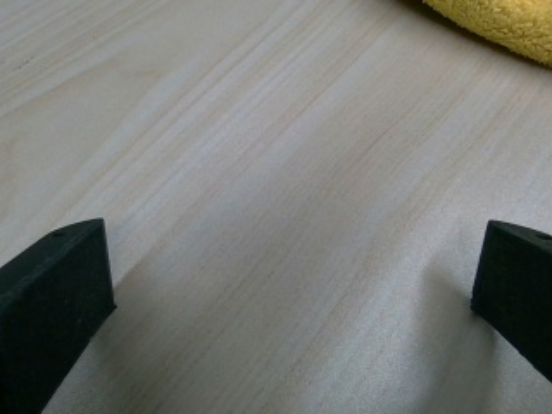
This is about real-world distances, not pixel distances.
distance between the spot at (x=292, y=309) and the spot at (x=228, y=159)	5 cm.
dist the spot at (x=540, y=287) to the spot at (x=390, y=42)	11 cm.
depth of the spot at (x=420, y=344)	10 cm.
